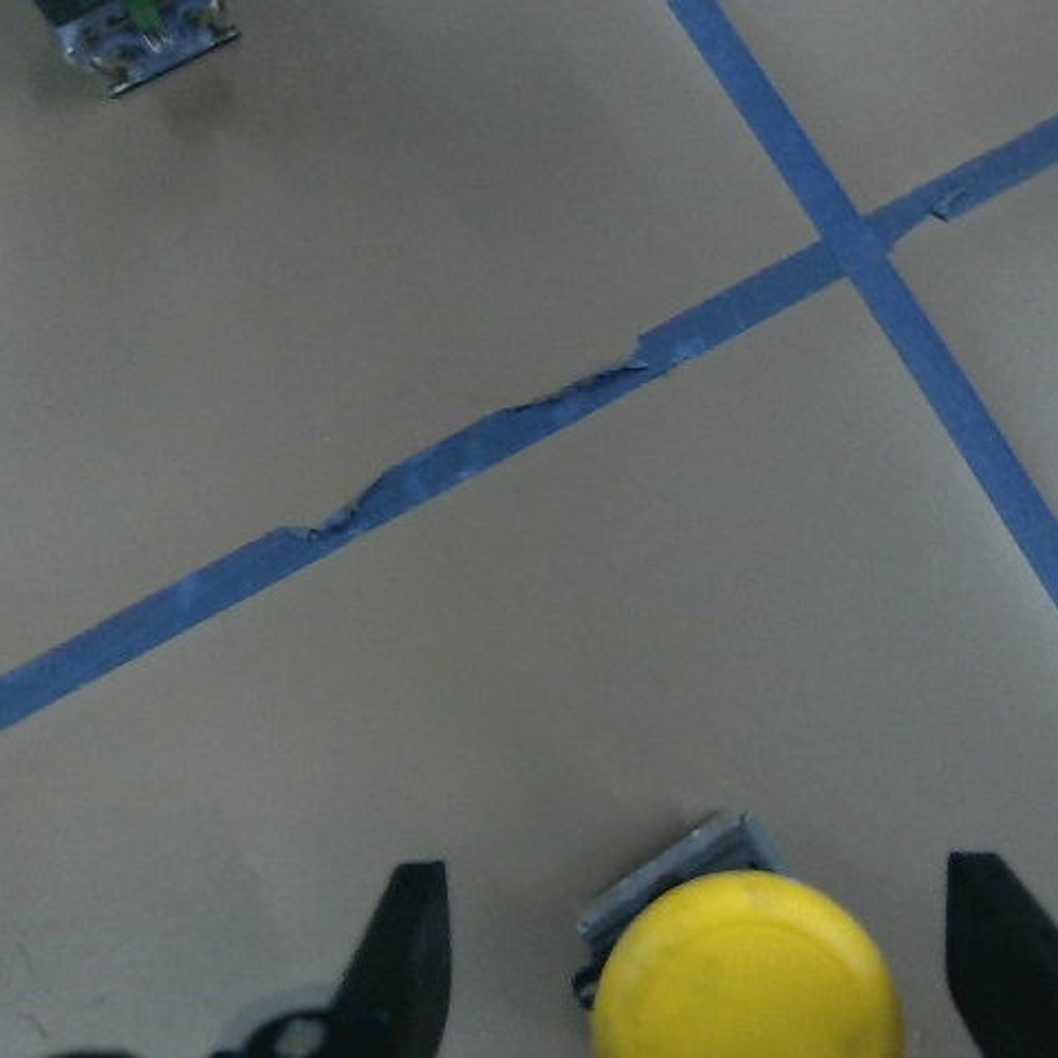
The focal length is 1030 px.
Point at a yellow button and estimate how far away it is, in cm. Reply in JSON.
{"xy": [741, 964], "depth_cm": 13.1}
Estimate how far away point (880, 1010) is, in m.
0.131
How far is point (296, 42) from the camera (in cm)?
23.0
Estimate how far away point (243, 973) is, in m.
0.197
